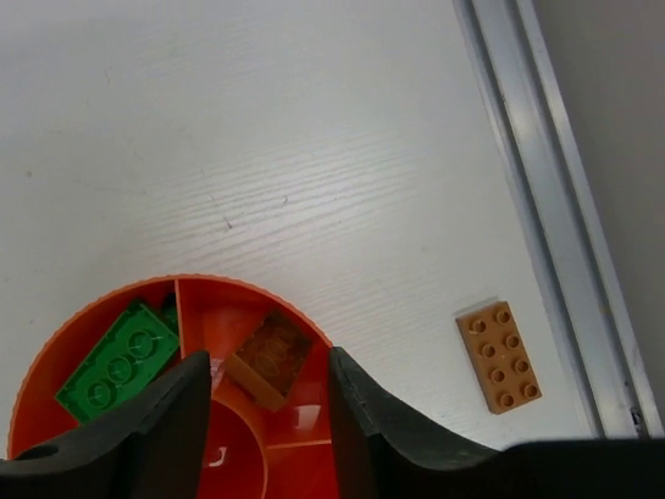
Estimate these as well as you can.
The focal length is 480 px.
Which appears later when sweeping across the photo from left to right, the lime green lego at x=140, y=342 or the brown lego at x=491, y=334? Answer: the brown lego
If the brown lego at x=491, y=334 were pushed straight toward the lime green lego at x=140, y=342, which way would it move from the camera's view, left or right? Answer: left
